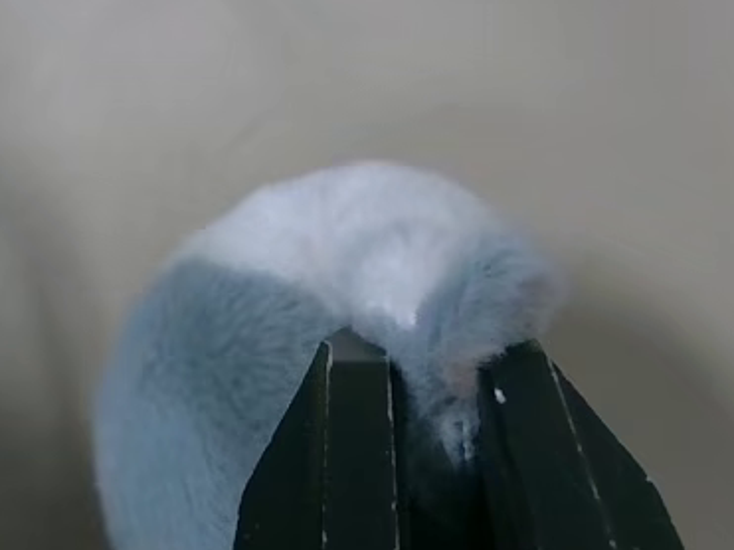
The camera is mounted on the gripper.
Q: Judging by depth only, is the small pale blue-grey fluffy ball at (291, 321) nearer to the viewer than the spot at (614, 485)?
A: No
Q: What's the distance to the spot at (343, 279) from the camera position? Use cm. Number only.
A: 9.2
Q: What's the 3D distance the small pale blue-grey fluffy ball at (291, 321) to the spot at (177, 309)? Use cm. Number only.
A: 1.9
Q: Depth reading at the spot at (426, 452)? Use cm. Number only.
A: 7.8
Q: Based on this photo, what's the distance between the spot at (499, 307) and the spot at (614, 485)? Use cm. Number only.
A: 2.1
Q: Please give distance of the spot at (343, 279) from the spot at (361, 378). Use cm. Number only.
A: 1.8
